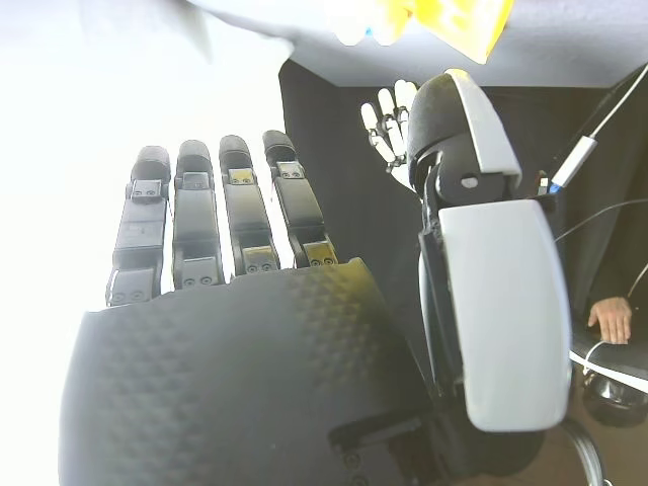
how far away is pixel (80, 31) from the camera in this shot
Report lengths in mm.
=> 342 mm
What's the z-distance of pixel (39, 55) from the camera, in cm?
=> 32.2 cm
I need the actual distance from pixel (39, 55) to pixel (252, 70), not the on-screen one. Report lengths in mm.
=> 291 mm
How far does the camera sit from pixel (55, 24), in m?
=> 0.324 m
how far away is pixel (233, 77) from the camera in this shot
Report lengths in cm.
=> 50.5 cm
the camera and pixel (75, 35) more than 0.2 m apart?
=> Yes
